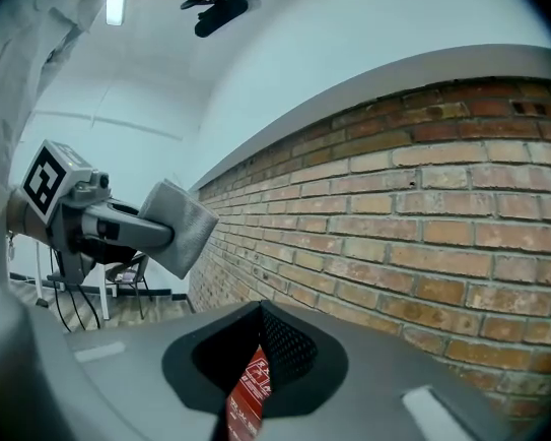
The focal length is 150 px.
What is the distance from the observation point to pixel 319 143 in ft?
1.700

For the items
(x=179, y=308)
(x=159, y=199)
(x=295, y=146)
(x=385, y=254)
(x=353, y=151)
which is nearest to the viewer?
(x=159, y=199)

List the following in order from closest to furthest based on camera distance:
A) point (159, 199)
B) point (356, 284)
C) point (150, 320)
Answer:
point (159, 199)
point (356, 284)
point (150, 320)

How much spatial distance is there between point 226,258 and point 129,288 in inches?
64.13

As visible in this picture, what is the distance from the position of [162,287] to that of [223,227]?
4.818ft

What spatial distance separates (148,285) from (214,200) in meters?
1.461

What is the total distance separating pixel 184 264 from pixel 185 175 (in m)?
1.989

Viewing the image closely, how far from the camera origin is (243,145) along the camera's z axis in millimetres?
687

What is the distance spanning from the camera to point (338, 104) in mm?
384

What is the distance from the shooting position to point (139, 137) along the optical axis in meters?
1.356

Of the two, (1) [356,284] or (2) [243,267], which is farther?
(2) [243,267]

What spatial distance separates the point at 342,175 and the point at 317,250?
0.242m

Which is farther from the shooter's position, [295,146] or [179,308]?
[179,308]

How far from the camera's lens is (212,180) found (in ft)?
4.652

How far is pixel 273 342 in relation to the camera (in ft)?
0.271

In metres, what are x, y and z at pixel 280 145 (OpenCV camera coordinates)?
(0.027, -0.350, 0.685)

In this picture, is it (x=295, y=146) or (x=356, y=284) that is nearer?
(x=356, y=284)

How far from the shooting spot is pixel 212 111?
55.00 inches

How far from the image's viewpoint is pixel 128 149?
1.282m

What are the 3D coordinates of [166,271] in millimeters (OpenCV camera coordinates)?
(-1380, 647, 1613)

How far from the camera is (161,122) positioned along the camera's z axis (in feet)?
4.971

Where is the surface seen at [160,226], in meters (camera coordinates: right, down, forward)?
(-0.131, 0.005, 0.148)

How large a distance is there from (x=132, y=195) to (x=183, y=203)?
195.9 centimetres
